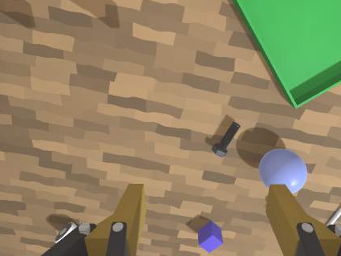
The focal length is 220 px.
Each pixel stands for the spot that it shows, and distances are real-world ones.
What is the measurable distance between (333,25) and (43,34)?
0.33 meters

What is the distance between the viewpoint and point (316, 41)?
0.786 feet

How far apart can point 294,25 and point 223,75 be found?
9.6cm

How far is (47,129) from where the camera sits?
1.051 ft

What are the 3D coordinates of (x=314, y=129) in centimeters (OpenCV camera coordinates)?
(19.1, 0.1, 28.4)

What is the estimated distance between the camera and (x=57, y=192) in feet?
1.19

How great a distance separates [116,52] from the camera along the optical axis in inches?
10.63

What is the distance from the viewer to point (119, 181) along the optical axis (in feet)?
1.13

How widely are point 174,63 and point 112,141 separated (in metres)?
0.14

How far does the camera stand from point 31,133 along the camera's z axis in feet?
1.07

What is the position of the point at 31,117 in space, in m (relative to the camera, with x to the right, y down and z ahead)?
(-0.184, -0.015, 0.315)

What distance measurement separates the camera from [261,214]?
34.6cm

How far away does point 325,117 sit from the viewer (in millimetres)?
276
